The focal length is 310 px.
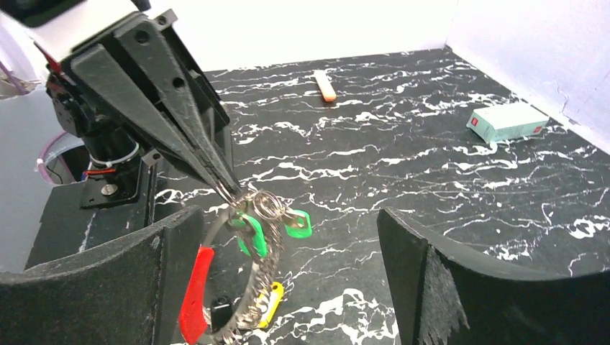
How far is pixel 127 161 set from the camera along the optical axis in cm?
44.1

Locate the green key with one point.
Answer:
(297, 224)

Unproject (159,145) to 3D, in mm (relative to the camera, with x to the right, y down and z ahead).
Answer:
(-97, -20, 206)

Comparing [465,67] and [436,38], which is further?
[436,38]

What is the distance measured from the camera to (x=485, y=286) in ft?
0.207

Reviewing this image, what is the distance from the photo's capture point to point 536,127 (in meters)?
0.525

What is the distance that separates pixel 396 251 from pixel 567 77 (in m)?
0.656

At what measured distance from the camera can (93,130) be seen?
392 mm

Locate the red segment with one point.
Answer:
(194, 295)

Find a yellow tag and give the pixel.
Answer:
(273, 297)

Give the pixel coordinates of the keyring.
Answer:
[247,291]

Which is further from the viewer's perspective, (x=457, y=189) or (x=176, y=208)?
(x=457, y=189)

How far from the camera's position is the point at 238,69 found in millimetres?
699

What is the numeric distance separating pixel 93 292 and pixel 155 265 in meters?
0.029

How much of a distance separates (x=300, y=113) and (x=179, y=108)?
1.269ft

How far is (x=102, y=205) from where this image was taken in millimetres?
398

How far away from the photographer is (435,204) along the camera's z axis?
41.5 centimetres

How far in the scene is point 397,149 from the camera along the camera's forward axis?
1.644ft

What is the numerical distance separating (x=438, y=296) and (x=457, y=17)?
35.20 inches

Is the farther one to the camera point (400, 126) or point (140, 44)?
point (400, 126)

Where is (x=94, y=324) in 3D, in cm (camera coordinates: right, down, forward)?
(-4.9, 3.4, 7.1)
